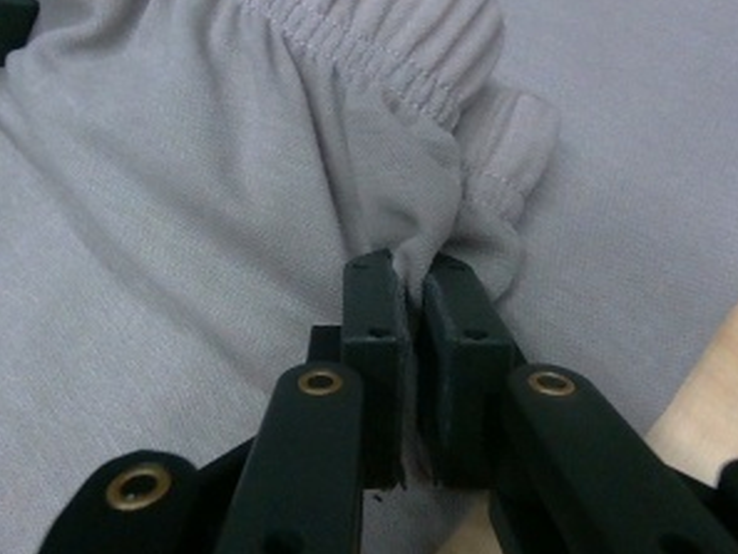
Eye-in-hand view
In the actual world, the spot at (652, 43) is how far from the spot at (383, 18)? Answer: approximately 79 mm
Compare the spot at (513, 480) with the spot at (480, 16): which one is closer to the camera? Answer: the spot at (513, 480)
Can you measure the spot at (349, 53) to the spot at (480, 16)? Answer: approximately 32 mm
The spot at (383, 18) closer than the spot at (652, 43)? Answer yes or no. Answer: yes
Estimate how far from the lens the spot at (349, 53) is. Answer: approximately 123 mm
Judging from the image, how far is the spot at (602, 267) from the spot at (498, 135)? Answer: approximately 34 mm
